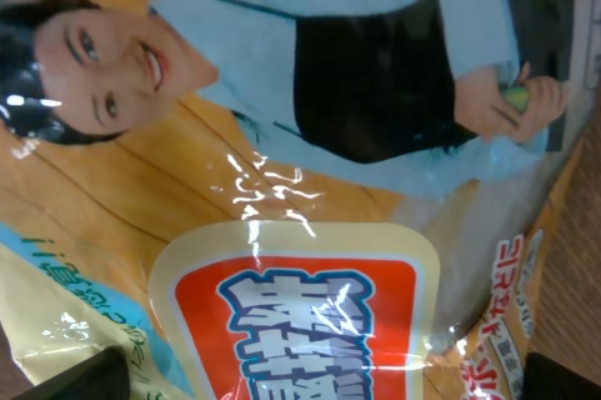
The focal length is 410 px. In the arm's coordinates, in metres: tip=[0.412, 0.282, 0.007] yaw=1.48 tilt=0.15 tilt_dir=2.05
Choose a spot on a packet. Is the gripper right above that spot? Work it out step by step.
Packet: at (342, 130)
Spot straight below the gripper: (317, 372)
Offset right in the picture ≈ 0.001 m
Offset up in the picture ≈ 0.058 m
Picture right, in the arm's axes = (cos(yaw), sin(yaw)) = (cos(1.48), sin(1.48)) = (0.091, 0.996)
Picture up, in the arm's axes = (-sin(yaw), cos(yaw)) = (-0.996, 0.091)
Move = offset right × picture right + offset up × picture up = 0.001 × (0.091, 0.996) + 0.058 × (-0.996, 0.091) = (-0.058, 0.006) m
New position = tip + move = (0.412, 0.282) + (-0.058, 0.006) = (0.354, 0.288) m
Length of the move = √((-0.058)² + 0.006²) = 0.058 m
Lined up (within 0.02 m)? 0.058 ≥ 0.02, so no
